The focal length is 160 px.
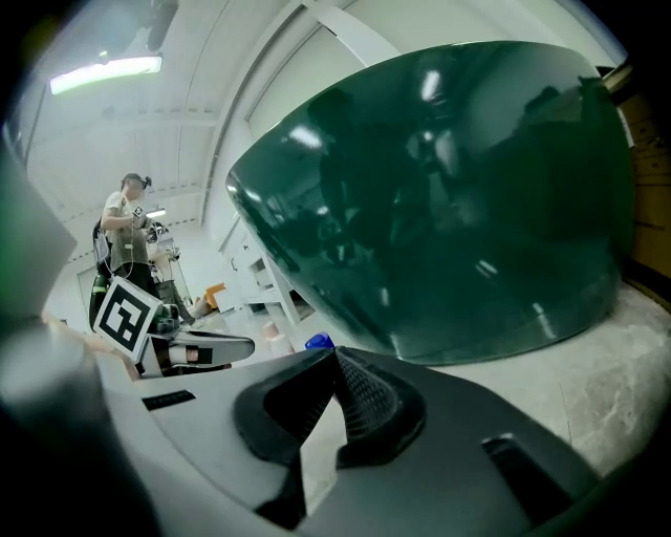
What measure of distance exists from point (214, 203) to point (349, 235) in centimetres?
352.0

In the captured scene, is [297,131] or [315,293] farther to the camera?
[315,293]

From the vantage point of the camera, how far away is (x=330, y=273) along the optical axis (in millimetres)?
303

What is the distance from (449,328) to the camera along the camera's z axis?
228 mm

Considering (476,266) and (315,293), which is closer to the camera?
(476,266)

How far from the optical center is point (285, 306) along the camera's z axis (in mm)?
861

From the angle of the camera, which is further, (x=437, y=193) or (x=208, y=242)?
(x=208, y=242)

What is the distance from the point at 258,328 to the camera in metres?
0.99

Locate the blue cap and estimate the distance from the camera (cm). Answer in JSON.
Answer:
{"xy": [320, 342], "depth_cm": 26.3}

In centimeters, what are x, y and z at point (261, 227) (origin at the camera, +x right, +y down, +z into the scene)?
(-17.3, -9.4, 34.2)

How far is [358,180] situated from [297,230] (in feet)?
0.48

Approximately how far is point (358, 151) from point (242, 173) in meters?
0.27

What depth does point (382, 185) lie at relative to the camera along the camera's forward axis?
189 millimetres

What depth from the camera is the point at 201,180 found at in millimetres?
2545

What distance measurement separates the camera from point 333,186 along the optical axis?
8.60 inches

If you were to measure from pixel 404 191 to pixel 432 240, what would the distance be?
0.243 feet

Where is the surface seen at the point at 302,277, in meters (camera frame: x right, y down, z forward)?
(-0.076, 0.023, 0.353)

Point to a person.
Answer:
(126, 241)

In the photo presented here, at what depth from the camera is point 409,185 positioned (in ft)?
0.57
